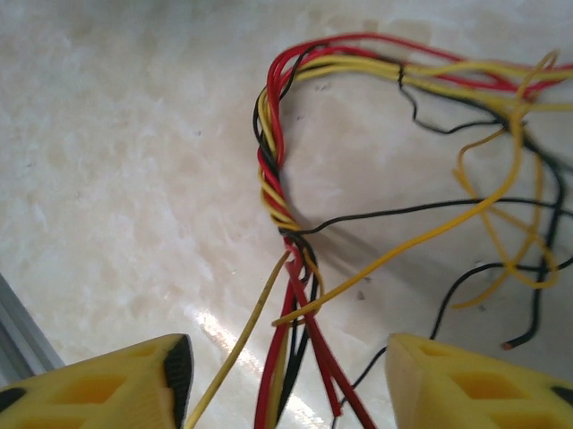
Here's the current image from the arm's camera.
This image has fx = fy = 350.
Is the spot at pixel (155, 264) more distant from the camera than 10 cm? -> Yep
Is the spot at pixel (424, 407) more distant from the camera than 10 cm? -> Nope
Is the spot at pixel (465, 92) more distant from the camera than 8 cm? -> Yep
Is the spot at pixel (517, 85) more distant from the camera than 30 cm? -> Nope
